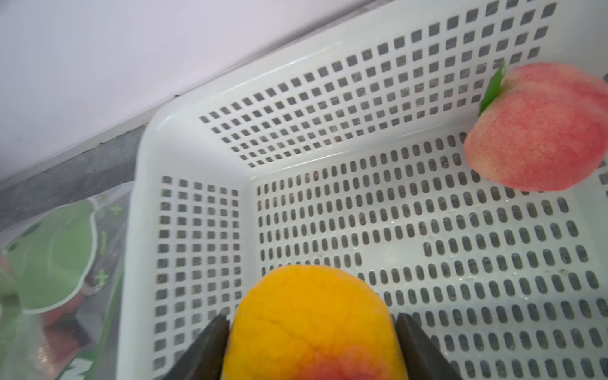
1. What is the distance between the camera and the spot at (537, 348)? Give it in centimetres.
around 17.3 centimetres
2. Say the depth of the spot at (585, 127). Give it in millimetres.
around 133 millimetres
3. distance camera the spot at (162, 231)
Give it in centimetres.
around 20.6 centimetres
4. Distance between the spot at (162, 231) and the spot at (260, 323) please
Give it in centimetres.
around 16.3 centimetres
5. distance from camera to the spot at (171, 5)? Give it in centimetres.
around 25.3 centimetres
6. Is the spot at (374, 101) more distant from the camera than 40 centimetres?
no
